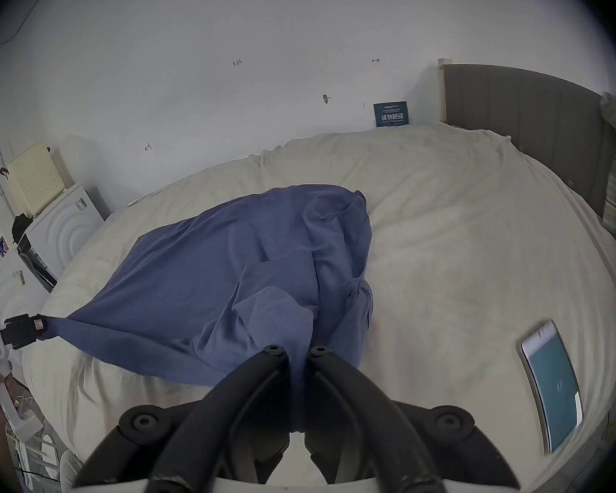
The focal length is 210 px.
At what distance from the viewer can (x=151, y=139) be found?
33.29 inches

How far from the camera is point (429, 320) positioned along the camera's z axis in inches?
8.05

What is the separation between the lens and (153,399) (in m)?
0.179

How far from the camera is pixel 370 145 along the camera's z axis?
2.096 ft

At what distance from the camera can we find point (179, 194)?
2.389ft

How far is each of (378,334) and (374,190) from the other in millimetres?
287

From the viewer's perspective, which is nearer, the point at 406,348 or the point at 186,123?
the point at 406,348

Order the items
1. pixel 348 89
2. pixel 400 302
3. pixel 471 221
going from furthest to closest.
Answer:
pixel 348 89, pixel 471 221, pixel 400 302

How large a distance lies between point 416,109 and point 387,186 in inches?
31.55

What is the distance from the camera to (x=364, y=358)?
194 mm

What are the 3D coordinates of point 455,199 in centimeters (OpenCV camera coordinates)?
(27.6, -8.7, 32.9)

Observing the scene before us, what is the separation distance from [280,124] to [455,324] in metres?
1.002

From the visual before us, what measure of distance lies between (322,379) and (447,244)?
0.284 metres

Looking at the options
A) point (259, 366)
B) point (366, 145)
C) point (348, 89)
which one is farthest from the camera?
point (348, 89)

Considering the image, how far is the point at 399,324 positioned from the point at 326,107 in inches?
37.83

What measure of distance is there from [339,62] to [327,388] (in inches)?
42.59

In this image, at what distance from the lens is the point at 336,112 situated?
0.857 m

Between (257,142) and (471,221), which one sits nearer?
(471,221)

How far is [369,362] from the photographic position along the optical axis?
19.0 cm

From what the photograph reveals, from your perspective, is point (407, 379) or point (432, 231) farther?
point (432, 231)

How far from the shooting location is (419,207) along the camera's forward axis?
0.335 meters

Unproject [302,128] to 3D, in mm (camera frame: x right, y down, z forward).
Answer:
(-22, -557, 905)

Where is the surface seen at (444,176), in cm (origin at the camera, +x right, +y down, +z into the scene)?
(30.4, -15.4, 39.4)
